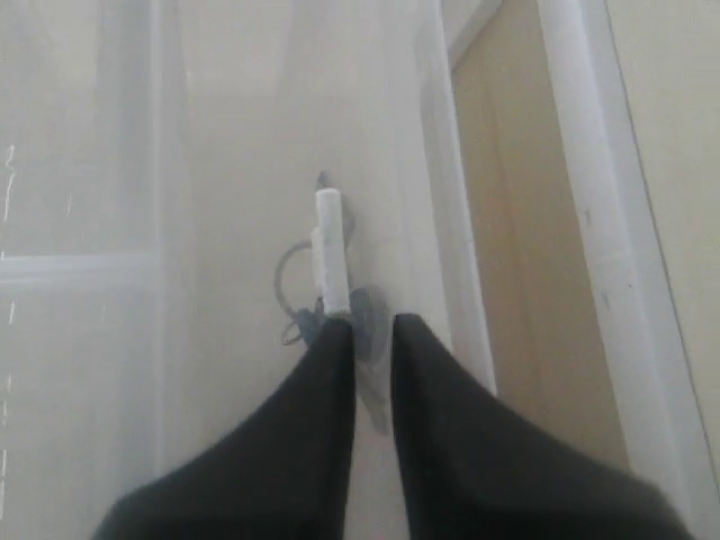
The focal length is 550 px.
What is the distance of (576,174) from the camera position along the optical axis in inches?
8.49

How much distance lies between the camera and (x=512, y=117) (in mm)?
258

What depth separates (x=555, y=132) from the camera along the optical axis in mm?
228

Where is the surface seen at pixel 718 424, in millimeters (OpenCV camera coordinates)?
(102, 51, 158)

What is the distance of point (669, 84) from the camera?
17.4 centimetres

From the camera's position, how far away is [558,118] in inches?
8.89

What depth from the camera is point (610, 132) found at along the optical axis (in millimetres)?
198

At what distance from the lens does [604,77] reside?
7.93 inches

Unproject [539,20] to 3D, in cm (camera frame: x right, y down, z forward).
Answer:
(7.7, -9.5, 23.6)

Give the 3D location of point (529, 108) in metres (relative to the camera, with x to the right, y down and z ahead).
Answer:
(0.076, -0.060, 0.245)

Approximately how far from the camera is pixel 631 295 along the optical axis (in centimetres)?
19.0

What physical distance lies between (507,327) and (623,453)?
82 mm

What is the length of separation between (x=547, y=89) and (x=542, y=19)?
29 millimetres

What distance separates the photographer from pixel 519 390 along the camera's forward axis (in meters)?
0.26
